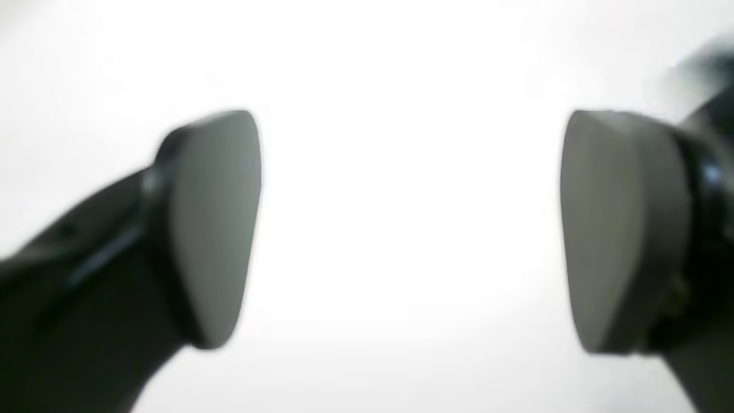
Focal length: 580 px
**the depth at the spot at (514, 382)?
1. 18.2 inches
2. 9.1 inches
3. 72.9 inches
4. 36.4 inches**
2.

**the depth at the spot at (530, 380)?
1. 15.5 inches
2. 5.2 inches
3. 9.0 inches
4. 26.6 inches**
3.

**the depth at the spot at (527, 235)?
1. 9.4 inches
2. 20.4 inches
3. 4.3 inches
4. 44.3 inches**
1.

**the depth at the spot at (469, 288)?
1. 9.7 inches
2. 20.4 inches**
1.

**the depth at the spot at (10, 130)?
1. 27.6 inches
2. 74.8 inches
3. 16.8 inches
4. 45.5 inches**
3.

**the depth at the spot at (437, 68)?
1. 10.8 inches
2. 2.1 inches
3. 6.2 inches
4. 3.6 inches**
1.

